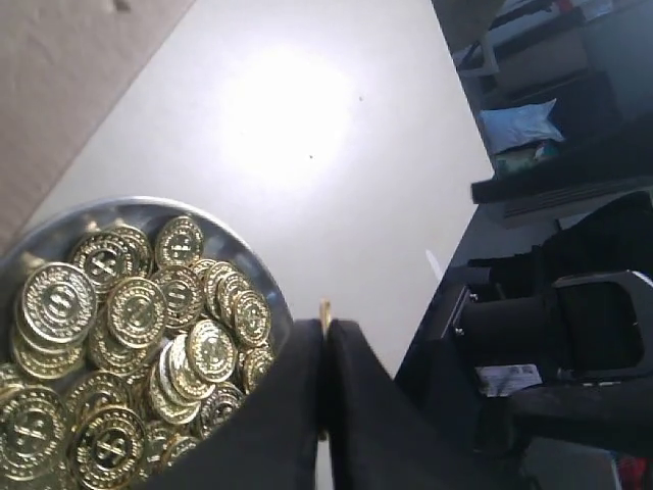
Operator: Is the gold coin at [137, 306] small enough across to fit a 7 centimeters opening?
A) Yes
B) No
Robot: A
